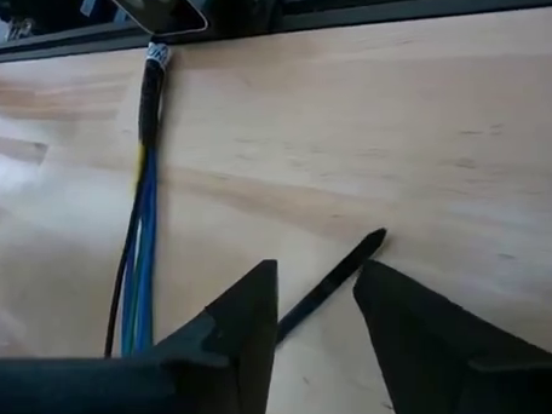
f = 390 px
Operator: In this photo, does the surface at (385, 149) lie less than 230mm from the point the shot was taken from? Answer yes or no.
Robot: yes
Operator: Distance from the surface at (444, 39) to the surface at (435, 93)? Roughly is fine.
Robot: approx. 19mm
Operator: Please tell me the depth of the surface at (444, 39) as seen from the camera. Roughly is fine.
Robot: approx. 123mm
